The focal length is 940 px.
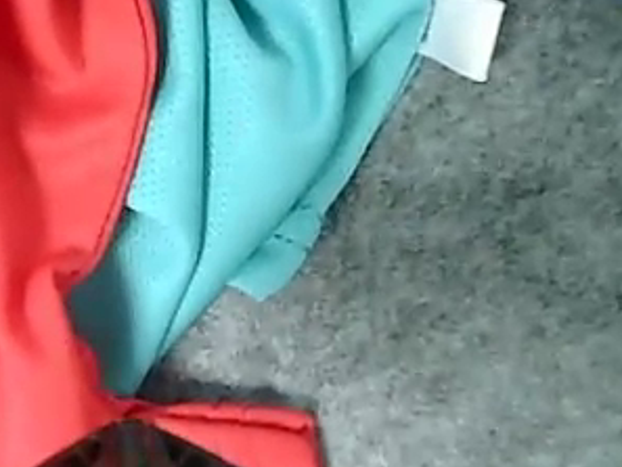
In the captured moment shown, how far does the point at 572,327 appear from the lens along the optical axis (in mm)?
172

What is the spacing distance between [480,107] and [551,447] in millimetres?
61

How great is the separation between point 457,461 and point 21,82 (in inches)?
3.93

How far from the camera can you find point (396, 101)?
0.17 m

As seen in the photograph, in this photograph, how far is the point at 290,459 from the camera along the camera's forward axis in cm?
16.7

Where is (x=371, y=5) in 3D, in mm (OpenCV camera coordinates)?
(9, -36, 155)

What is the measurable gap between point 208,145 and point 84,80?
2.2 cm

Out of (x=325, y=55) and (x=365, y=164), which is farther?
(x=365, y=164)

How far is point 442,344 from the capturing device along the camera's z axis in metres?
0.17

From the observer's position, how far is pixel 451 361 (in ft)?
0.56

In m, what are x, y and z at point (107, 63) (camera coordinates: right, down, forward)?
(-0.031, -0.026, 0.143)

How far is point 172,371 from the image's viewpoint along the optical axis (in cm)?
17.4

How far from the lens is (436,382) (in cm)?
17.2

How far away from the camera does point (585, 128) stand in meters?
0.17

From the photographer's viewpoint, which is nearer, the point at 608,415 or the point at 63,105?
the point at 63,105

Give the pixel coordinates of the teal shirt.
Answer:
(269, 34)

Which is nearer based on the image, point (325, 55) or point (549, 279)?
point (325, 55)

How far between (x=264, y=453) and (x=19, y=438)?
0.145 ft
